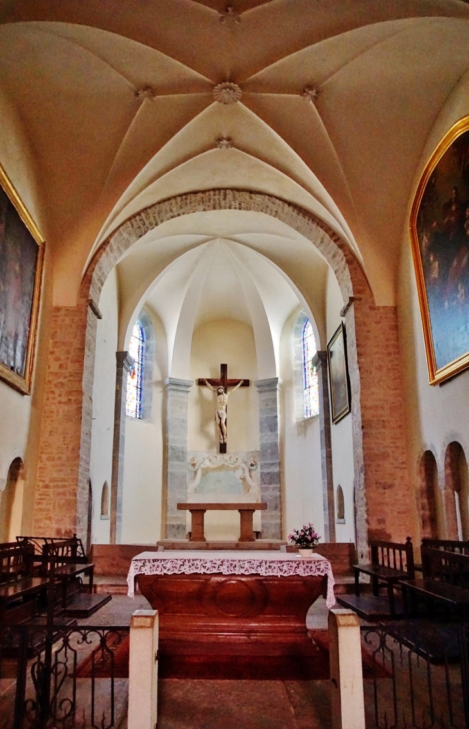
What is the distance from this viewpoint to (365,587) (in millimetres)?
9430

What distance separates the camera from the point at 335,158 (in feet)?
32.3

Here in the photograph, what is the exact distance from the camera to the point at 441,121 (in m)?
8.47

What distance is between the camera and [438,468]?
846 cm

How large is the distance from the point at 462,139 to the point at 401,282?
11.4ft

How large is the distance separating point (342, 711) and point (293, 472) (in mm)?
12032

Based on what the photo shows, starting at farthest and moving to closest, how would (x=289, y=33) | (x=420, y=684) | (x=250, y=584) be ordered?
(x=289, y=33)
(x=250, y=584)
(x=420, y=684)

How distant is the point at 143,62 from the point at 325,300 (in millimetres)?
7666

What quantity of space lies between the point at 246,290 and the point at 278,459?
5.01 metres

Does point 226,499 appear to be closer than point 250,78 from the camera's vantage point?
No

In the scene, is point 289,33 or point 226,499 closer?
point 289,33

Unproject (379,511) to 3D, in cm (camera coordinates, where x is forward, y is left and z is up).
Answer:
(968, -253, -257)

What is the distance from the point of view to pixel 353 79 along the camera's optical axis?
8625mm

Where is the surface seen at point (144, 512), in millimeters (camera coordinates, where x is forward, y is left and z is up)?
(15227, 2484, -4074)

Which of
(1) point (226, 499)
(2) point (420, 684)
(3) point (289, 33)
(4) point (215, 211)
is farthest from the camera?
(1) point (226, 499)

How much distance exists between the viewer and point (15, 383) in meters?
8.48

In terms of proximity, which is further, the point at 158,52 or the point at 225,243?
the point at 225,243

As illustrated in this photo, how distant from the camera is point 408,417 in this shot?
32.6 ft

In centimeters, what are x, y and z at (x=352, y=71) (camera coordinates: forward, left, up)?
(850, -181, 450)

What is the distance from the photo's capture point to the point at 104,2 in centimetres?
739

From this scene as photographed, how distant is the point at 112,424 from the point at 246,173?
6.85 m

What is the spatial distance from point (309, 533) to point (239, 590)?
2.71 metres

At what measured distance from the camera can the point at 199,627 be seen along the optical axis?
247 inches
